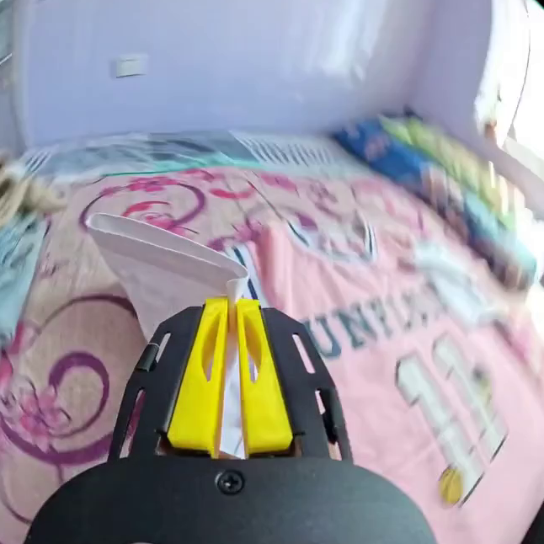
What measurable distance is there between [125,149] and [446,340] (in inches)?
46.70

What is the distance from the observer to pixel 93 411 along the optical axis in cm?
18.2

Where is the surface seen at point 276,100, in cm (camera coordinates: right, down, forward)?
(6.1, -101.7, 122.3)

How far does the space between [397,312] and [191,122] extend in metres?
1.31

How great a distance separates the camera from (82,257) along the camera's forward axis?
330 mm

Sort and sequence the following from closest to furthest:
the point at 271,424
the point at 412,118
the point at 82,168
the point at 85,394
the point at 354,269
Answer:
the point at 271,424
the point at 85,394
the point at 354,269
the point at 82,168
the point at 412,118

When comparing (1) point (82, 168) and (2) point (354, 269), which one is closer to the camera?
(2) point (354, 269)

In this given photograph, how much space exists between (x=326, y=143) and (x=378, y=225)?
945 mm

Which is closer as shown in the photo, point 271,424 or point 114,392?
point 271,424

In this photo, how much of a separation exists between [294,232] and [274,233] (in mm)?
46

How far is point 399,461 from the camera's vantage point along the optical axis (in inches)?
8.05

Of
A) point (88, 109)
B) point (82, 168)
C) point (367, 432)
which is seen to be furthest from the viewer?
point (88, 109)

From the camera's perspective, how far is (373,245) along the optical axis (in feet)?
1.81

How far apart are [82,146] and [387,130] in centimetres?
156.4

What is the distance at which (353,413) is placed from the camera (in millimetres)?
246

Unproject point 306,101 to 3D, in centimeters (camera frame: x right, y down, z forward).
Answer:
(24.5, -106.5, 128.8)

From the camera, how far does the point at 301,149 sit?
114.6 cm

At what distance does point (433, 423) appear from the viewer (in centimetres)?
24.7

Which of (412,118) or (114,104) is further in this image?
(412,118)

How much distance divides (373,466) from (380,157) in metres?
1.30

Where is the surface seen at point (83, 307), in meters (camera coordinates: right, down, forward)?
(-0.267, 0.045, 0.266)

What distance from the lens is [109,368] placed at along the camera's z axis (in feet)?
0.73

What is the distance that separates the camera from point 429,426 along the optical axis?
24.2 centimetres
